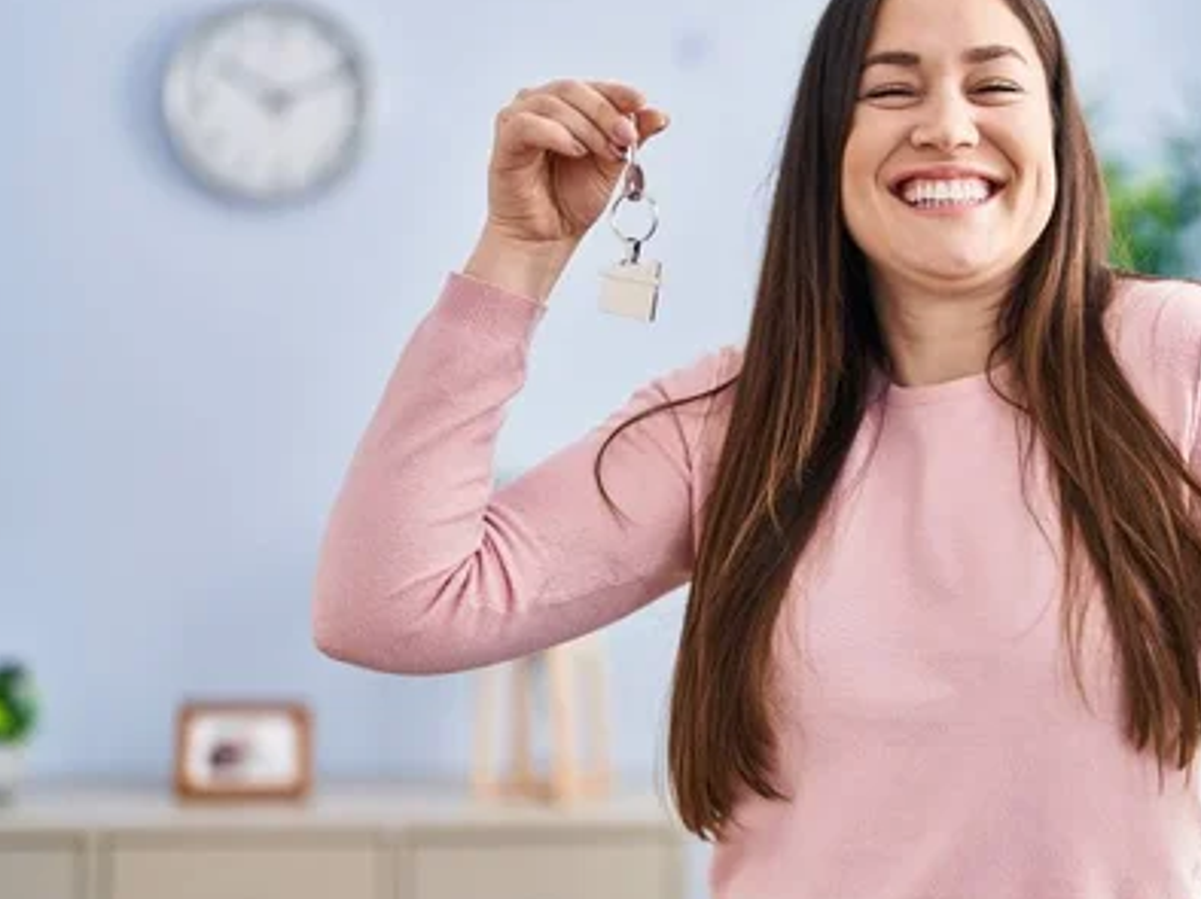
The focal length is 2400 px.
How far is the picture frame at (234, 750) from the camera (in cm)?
348.4
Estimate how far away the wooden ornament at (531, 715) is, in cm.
358.2
